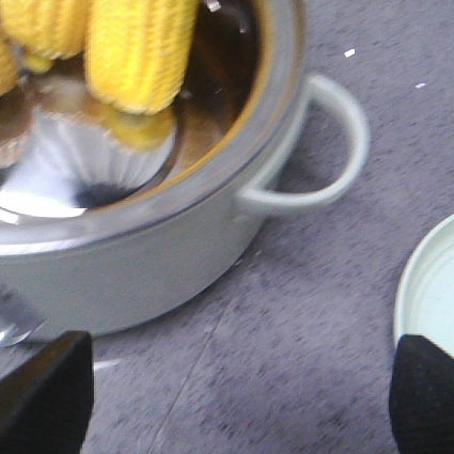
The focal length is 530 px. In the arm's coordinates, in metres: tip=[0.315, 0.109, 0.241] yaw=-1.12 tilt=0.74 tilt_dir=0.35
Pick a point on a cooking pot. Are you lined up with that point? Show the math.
Cooking pot: at (102, 269)
Spot straight below the gripper: (208, 413)
Error right in the picture ~ -0.048 m
Error up in the picture ~ 0.045 m
Picture right, in the arm's axes = (cos(yaw), sin(yaw)) = (cos(-1.12), sin(-1.12)) = (0.436, -0.900)
Picture up, in the arm's axes = (-sin(yaw), cos(yaw)) = (0.900, 0.436)
Move = error right * picture right + error up * picture up = -0.048 * (0.436, -0.900) + 0.045 * (0.900, 0.436) = (0.020, 0.063) m
Goal = tip + move = (0.315, 0.109) + (0.020, 0.063) = (0.335, 0.172) m
Distance to move = sqrt(0.020**2 + 0.063**2) = 0.066 m
Lined up (within 0.02 m)? 0.066 >= 0.02, so no
